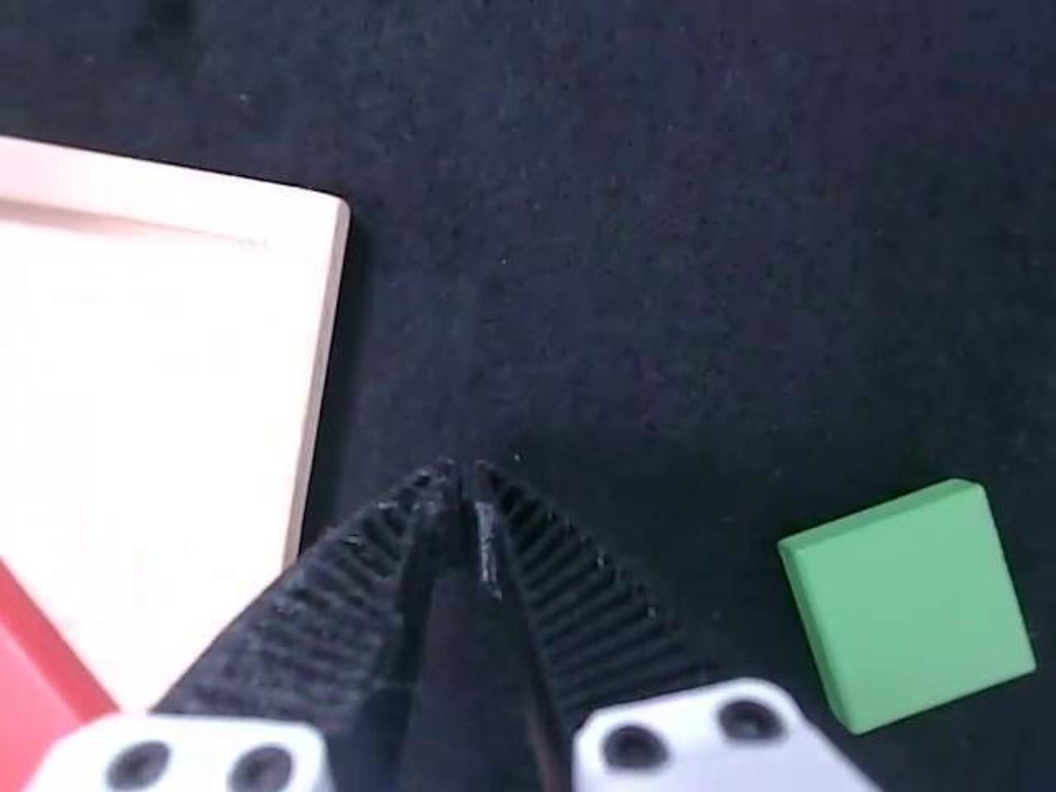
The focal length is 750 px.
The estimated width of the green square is 3.6 centimetres.
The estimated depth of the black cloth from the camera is 13.7 centimetres.
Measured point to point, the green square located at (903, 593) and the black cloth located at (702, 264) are 6.7 centimetres apart.
